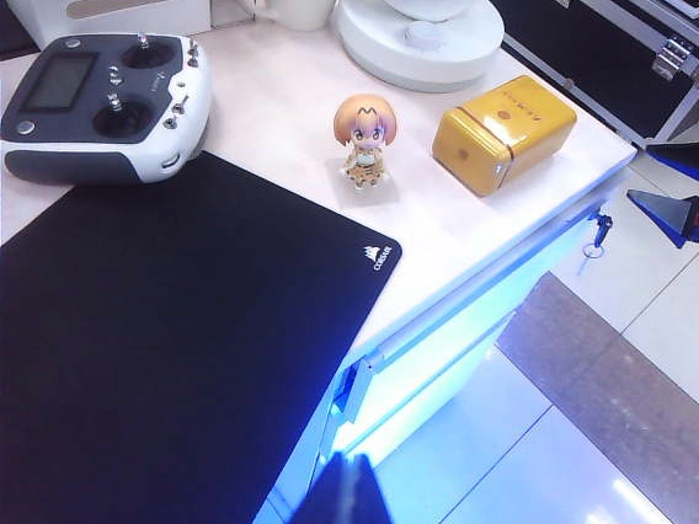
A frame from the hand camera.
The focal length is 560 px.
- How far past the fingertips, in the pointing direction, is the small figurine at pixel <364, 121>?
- It's 397 millimetres.
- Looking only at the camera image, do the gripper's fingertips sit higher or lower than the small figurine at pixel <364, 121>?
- In the camera image, the gripper's fingertips appear lower than the small figurine at pixel <364, 121>.
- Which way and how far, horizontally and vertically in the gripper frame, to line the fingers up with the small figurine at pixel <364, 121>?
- You'd move 28 millimetres left and 62 millimetres down.
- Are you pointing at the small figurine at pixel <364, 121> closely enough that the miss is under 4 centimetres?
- no
